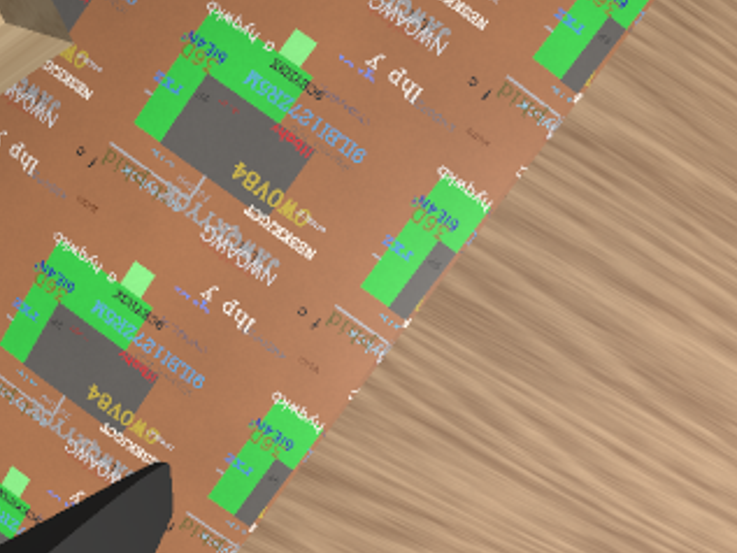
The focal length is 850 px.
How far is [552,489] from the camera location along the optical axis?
0.606 ft

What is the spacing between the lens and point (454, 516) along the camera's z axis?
0.19 metres

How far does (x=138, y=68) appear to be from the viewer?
155mm

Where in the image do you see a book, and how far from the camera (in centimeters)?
(136, 177), 15.8 centimeters

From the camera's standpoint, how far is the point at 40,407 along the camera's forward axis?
165mm

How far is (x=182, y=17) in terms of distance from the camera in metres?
0.15

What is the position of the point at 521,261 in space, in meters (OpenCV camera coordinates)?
(0.032, -0.003, 0.178)

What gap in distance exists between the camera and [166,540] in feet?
0.55

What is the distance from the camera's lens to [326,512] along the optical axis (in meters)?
0.19

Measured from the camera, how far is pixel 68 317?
16.2cm

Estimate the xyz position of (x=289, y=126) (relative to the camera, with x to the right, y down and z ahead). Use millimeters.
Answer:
(-15, -28, 155)
